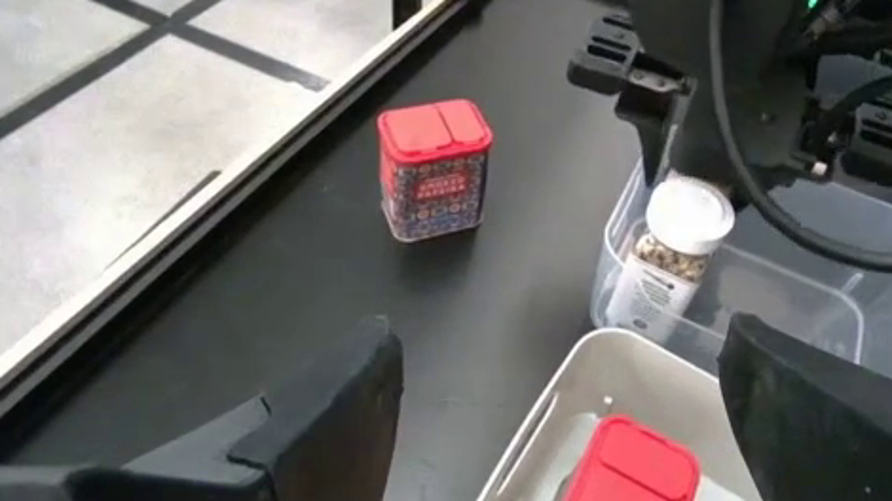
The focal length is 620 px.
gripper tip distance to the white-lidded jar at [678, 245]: 0.228 meters.
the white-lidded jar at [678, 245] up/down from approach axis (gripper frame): 0.057 meters down.
